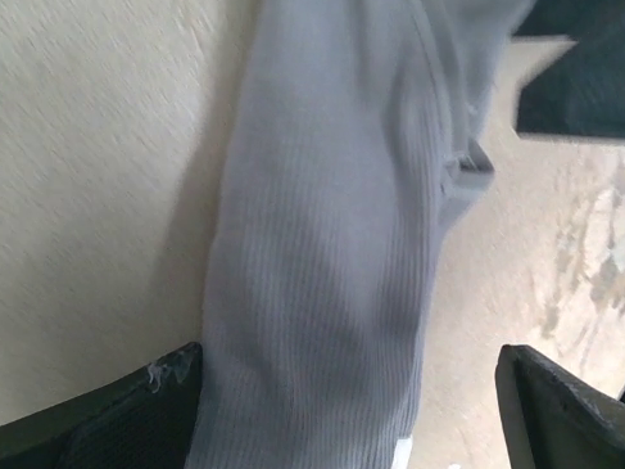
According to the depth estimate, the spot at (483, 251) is 8.2 inches from the camera.
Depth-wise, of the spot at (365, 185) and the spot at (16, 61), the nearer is the spot at (16, 61).
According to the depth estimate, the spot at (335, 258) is 5.8 inches from the camera.
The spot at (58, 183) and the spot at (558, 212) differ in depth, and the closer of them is the spot at (58, 183).
